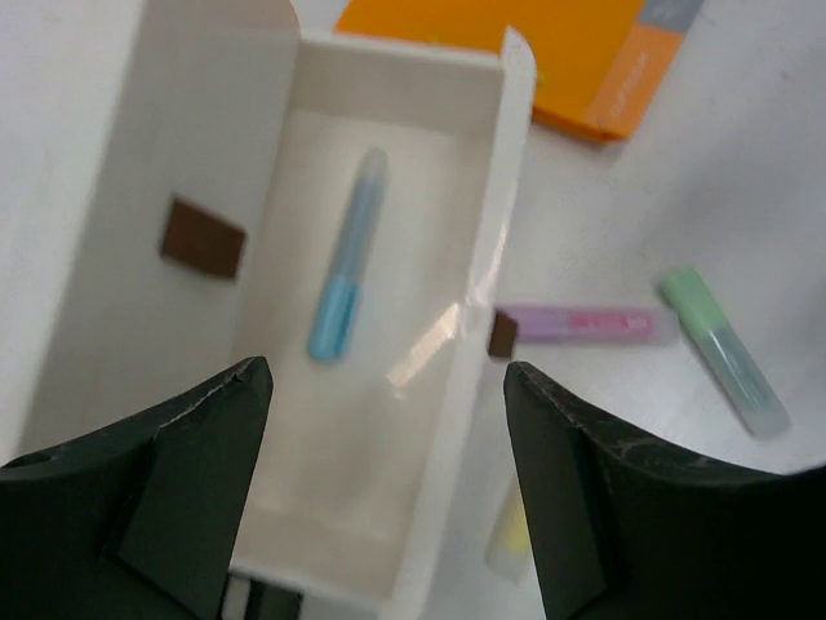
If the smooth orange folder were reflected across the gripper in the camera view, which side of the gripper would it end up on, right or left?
left
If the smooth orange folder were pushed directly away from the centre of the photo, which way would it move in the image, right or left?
right
